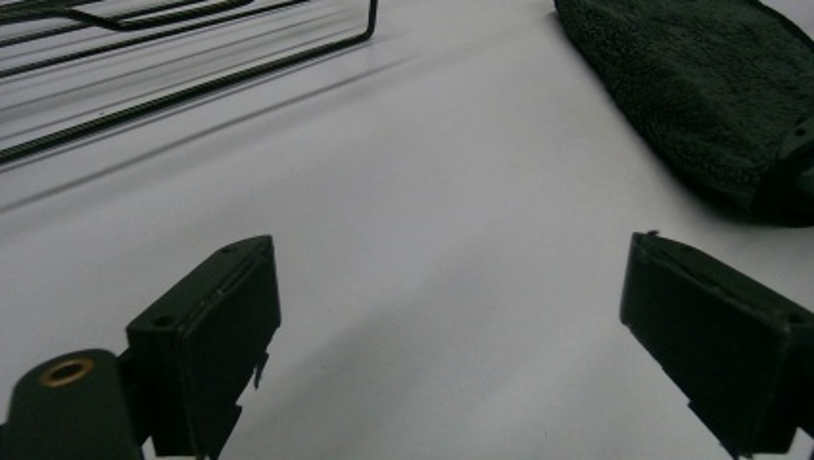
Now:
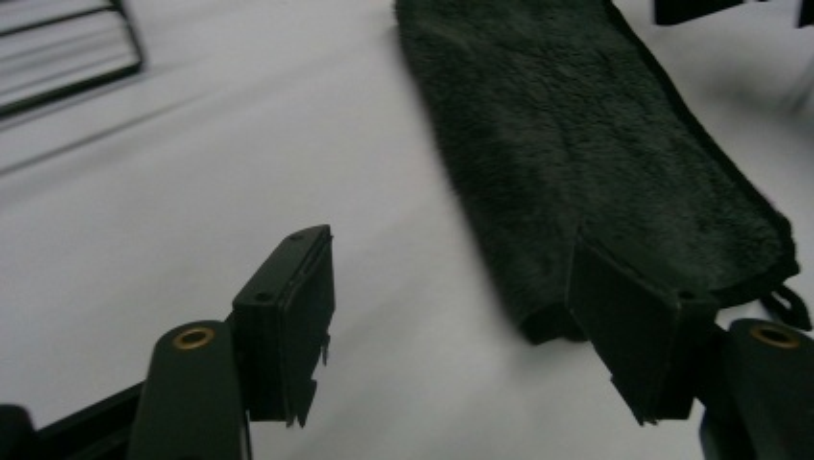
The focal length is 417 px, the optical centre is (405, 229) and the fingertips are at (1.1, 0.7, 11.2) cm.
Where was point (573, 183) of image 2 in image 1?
[747, 118]
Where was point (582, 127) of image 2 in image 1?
[742, 80]
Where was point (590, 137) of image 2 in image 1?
[750, 87]
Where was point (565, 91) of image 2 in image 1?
[719, 53]
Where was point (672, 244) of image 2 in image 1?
out of view
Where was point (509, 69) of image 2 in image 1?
[668, 36]
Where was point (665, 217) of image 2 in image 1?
out of view
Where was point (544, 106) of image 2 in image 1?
[706, 62]
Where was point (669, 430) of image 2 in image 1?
out of view
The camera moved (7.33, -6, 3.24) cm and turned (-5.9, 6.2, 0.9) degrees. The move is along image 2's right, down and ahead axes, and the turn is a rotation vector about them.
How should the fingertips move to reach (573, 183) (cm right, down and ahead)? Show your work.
Same point in image 1: (747, 118)
Lens distortion: small
With the camera's turn undone = (747, 118) rotated by (5.9, -6.2, -0.9) degrees = (685, 76)
Disparity in x = 685 - 573 = 112 px
Pixels from centre = 685 - 405 = 280 px
Depth = (focal length * move right - pixels from centre * move ahead) / disparity = (417 * 7.33 - 280 * 3.24) / 112 = (3056.61 - 907.2) / 112 = 2149.41 / 112 = 19.2 cm
Right of the camera = (x - centre x) * depth / focal length = (573 - 405) * 19.2 / 417 = 7.7 cm
Down from the camera = (y - centre y) * depth / focal length = (183 - 229) * 19.2 / 417 = -2.1 cm
From the fingertips = (right, down, depth) - fingertips = (7.7, -2.1, 19.2) - (1.1, 0.7, 11.2) = (6.6, -2.8, 8.0) cm
Between the fingers? no
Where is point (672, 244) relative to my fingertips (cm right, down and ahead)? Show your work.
Same point in image 1: out of view, so can't triangulate
Estimated depth: about 18.3 cm
Right of the camera: about 11.9 cm
Down from the camera: about 0.7 cm
From the fingertips = (right, down, depth) - fingertips = (11.9, 0.7, 18.3) - (1.1, 0.7, 11.2) = (10.8, 0.0, 7.1) cm
Between the fingers? no
